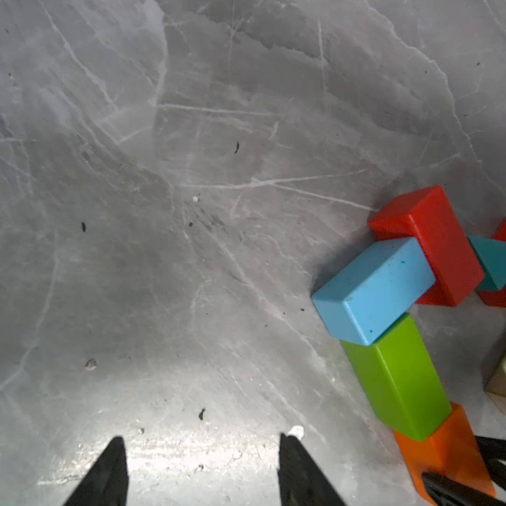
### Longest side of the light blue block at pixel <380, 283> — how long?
My estimate is 64 mm.

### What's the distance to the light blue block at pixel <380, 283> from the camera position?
Looks like 163 mm.

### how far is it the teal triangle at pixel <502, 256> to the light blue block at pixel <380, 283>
89 mm or so.

